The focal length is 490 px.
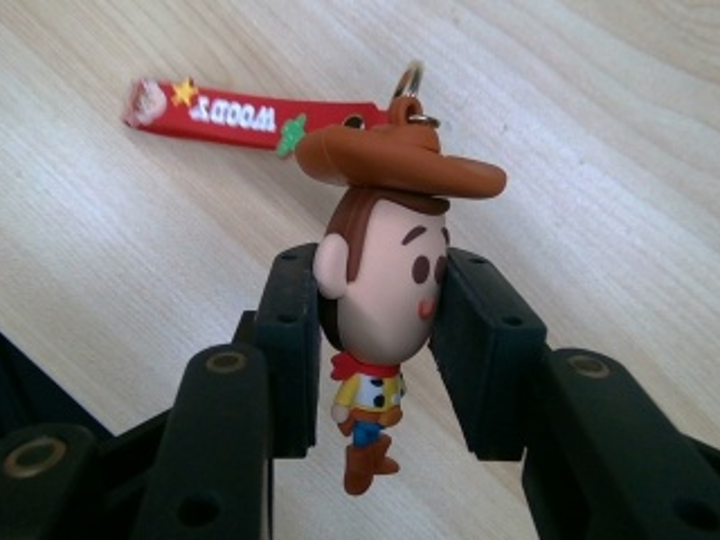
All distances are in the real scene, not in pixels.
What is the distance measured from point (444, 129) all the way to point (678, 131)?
0.304 feet

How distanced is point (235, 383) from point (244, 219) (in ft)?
0.438

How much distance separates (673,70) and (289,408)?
206 mm

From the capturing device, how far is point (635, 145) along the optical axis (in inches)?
7.76

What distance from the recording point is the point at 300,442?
3.10 inches

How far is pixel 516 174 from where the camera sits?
0.195 m

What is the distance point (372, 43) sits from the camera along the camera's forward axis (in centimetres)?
19.1

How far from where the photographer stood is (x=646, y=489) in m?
0.051

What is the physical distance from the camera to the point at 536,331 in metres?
0.076

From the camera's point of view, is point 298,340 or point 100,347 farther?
point 100,347

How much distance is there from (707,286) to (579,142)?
0.077 m

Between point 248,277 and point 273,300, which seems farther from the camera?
point 248,277

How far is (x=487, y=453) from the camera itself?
82 mm

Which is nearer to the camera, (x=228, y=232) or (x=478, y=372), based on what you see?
(x=478, y=372)

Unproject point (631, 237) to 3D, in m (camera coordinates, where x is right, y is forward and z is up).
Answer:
(0.107, 0.198, 0.013)

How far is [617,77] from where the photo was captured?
19.6 centimetres

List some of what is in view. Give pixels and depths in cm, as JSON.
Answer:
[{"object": "red strap", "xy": [223, 113], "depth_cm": 17.9}, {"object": "small cowboy figure keychain", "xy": [383, 286], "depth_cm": 9.2}]

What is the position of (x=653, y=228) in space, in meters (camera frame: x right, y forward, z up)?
(0.116, 0.198, 0.017)
